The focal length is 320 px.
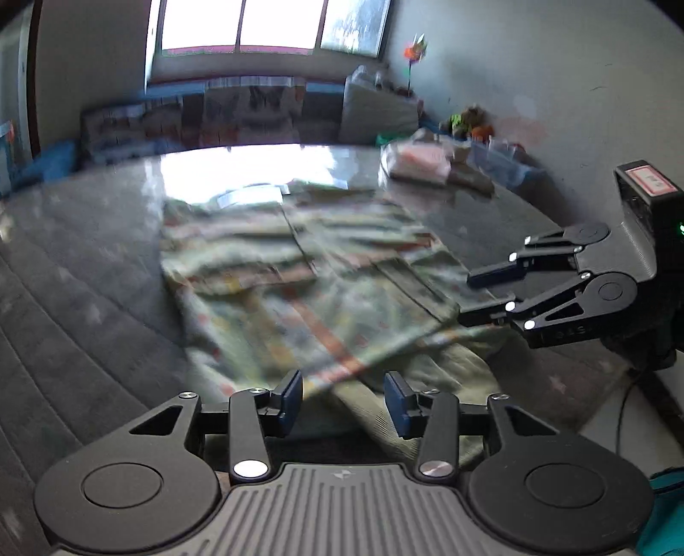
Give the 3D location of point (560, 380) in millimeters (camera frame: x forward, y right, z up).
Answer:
(260, 217, -80)

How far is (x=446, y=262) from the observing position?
351mm

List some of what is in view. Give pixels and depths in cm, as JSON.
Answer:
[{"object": "cardigan", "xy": [299, 278], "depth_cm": 28.0}]

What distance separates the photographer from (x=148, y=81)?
1.433 m

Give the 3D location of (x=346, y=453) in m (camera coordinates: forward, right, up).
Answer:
(0.187, 0.002, -0.098)

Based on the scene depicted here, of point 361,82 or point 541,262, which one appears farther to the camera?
point 361,82

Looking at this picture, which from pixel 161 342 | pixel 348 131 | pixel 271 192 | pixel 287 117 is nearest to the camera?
pixel 161 342

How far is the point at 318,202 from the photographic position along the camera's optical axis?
0.442 metres

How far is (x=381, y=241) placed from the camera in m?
0.384

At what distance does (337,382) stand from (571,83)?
2.088 metres

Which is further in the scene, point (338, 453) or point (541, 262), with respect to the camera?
point (541, 262)

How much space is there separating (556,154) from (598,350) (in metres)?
1.729

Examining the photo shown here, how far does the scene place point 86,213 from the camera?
1.148 ft

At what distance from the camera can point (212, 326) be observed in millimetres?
223

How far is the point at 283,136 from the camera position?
1.720 metres

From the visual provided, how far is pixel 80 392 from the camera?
17.0 cm

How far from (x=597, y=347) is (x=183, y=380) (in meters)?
0.452

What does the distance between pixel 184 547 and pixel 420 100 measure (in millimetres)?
2810
